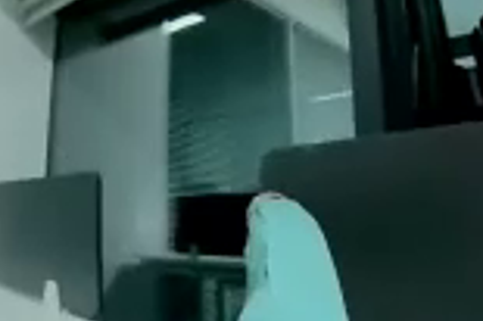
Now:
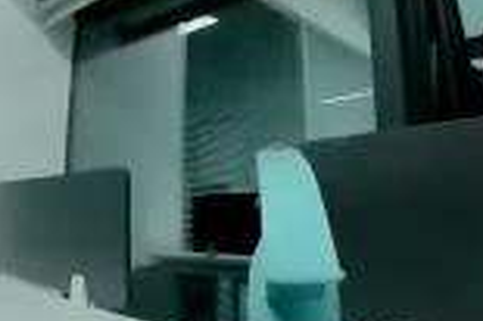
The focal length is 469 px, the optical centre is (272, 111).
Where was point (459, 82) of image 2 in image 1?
[441, 84]
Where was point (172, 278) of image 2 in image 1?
[157, 280]
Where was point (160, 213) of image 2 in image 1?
[144, 213]
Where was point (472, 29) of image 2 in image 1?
[456, 28]
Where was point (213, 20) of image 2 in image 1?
[198, 18]
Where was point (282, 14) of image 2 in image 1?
[267, 11]
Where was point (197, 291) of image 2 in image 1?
[181, 294]
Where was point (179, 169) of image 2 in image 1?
[163, 169]
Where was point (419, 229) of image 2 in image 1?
[387, 242]
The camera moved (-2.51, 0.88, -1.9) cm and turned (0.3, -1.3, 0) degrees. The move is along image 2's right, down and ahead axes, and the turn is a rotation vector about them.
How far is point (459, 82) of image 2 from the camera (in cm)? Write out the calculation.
In image 1: (441, 84)
Lens distortion: too large to triangulate
Estimated depth ≈ 99.8 cm
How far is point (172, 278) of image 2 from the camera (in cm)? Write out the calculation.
In image 1: (157, 280)
Lens distortion: too large to triangulate
Estimated depth ≈ 139.9 cm
